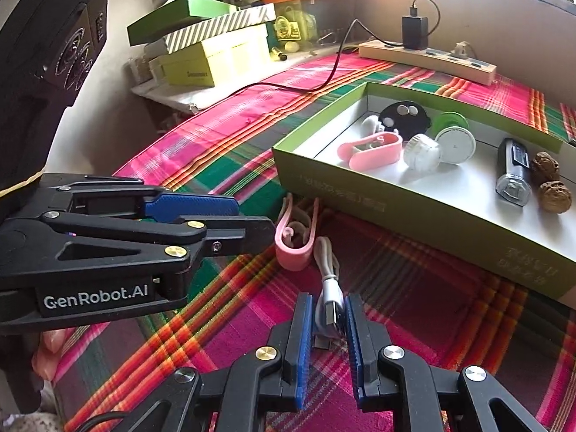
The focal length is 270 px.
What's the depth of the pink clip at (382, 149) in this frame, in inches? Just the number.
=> 7.3
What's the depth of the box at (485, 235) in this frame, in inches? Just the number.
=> 4.6
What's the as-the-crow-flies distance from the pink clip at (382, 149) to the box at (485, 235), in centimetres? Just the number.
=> 10.0
